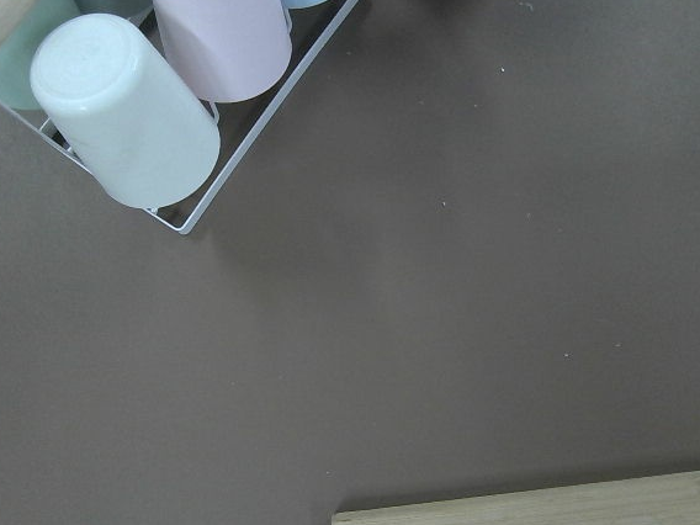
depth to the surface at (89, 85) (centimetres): 25.6
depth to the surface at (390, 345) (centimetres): 39.8
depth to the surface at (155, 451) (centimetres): 38.7
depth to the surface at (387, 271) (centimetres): 40.6
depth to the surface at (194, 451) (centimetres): 38.7
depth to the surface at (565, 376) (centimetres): 39.3
